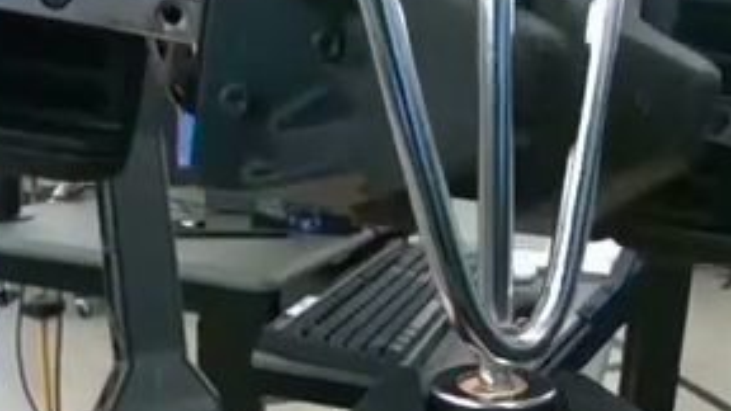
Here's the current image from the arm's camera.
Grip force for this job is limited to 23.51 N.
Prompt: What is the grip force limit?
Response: 23.51 N

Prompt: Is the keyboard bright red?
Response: No, it's black

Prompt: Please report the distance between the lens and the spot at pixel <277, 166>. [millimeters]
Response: 140 millimeters

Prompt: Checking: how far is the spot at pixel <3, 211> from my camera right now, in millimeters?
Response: 1034 millimeters

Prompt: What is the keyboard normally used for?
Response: Typing on a computer

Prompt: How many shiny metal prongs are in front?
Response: There are three shiny metal prongs.

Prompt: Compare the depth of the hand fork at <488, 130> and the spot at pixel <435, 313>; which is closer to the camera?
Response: the hand fork at <488, 130>

